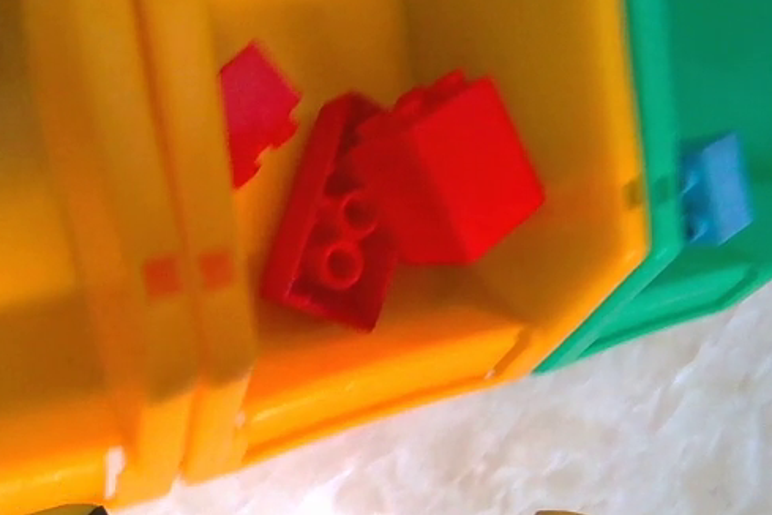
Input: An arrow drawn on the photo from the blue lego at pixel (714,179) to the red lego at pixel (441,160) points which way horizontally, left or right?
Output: left
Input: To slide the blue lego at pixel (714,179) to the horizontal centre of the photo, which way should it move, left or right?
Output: left
